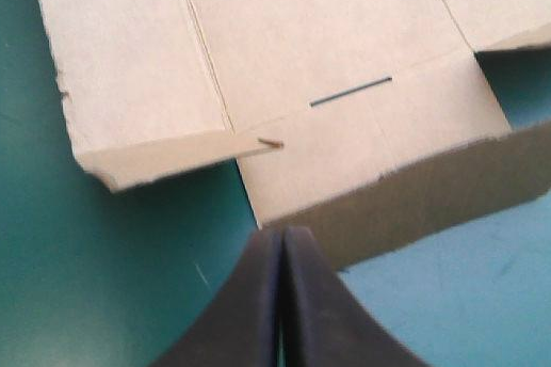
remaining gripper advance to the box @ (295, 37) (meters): 0.26
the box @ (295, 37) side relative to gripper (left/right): right
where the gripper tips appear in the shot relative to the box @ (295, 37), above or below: below
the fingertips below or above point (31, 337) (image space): above
